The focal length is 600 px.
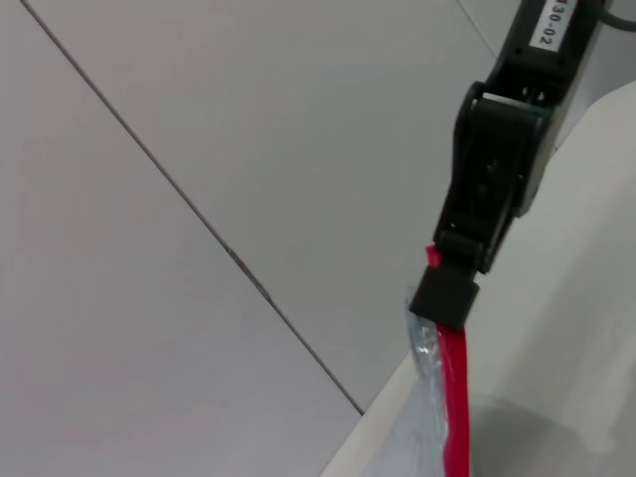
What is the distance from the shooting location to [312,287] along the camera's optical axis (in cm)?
43.1

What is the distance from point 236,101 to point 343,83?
0.100 metres

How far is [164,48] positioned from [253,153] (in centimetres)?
9.0

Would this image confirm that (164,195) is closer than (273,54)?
Yes

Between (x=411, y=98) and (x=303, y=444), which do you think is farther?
(x=411, y=98)

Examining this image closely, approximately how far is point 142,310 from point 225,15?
21.9 centimetres

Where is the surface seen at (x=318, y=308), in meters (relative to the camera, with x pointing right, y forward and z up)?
(0.005, 0.430, -0.048)

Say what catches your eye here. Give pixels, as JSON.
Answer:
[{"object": "zipper", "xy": [456, 389]}]

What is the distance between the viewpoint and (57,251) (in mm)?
342

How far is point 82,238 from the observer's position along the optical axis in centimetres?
35.1

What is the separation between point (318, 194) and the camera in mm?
449

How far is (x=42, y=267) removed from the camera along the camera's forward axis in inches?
13.21

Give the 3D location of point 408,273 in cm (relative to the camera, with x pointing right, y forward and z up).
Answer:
(7.7, 48.0, -2.6)

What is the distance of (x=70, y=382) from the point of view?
13.04 inches

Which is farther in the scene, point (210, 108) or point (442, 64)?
point (442, 64)

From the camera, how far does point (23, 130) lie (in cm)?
34.6

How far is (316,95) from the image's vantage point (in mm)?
465

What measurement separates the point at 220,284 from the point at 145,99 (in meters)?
0.128
